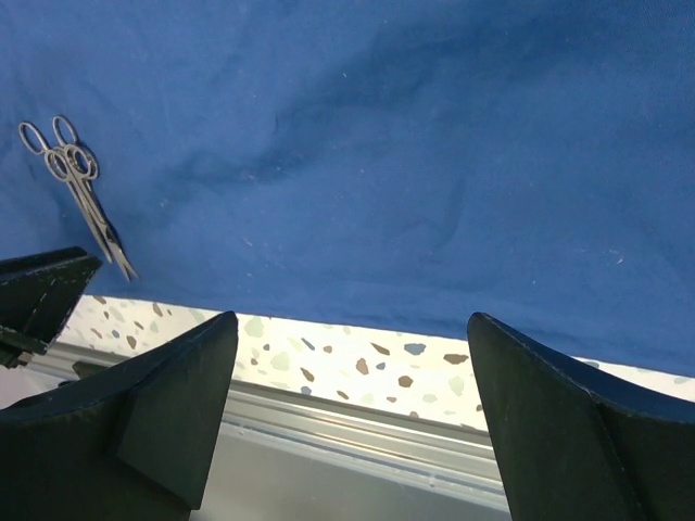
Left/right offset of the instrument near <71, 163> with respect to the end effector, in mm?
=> Left by 241 mm.
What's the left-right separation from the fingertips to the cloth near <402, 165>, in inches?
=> Right by 1.1 in.
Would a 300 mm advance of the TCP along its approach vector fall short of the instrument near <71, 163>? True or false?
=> False.
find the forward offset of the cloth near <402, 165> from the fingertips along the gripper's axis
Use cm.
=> 12.1 cm.
